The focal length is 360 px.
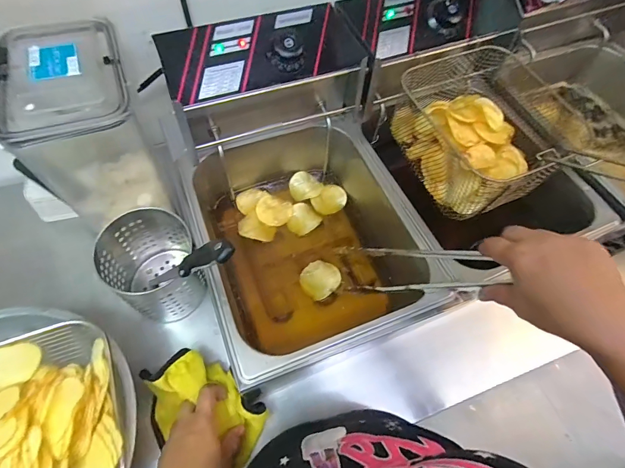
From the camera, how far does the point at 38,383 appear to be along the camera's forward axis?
0.390 m

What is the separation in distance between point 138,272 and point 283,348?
25.2cm

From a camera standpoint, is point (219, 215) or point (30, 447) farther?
point (219, 215)

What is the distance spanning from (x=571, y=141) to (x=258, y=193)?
556 millimetres

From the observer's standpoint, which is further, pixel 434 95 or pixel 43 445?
pixel 434 95

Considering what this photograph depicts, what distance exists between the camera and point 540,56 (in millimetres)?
731

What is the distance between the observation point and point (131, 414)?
396 mm

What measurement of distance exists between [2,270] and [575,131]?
3.864 feet

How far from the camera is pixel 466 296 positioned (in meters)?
0.428

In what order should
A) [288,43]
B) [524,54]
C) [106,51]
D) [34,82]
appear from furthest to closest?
[524,54] > [288,43] > [106,51] > [34,82]

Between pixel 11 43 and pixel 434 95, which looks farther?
pixel 434 95

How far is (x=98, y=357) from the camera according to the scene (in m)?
0.397

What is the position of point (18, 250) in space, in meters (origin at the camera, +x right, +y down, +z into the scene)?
(-0.680, 0.038, 0.794)

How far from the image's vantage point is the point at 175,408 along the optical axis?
1.474 ft

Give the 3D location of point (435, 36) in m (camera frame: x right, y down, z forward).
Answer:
(0.177, -0.288, 0.512)

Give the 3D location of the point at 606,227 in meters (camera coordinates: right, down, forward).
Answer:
(0.387, -0.010, 0.489)

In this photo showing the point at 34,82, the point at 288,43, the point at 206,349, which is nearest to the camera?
the point at 34,82

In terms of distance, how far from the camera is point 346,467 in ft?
0.957

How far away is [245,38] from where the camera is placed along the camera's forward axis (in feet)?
1.458

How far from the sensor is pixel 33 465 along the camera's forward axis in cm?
35.0

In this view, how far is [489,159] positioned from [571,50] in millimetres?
403

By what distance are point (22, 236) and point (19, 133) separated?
65.3 cm

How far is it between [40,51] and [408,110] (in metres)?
0.460
